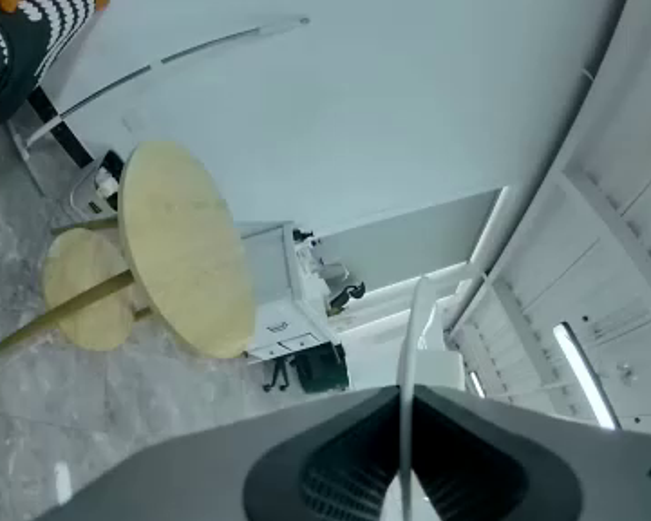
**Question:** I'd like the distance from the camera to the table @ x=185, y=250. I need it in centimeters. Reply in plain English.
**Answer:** The depth of the table @ x=185, y=250 is 61.5cm.

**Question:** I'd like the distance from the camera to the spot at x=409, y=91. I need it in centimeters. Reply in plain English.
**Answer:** The depth of the spot at x=409, y=91 is 104.4cm.

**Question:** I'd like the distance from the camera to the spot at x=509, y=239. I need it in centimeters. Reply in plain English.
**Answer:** The depth of the spot at x=509, y=239 is 235.3cm.

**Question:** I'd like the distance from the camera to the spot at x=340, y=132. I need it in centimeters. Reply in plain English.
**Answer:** The depth of the spot at x=340, y=132 is 119.2cm.

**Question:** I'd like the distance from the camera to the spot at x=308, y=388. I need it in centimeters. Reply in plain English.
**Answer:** The depth of the spot at x=308, y=388 is 299.2cm.

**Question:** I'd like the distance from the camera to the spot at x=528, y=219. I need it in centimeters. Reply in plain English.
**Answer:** The depth of the spot at x=528, y=219 is 182.3cm.

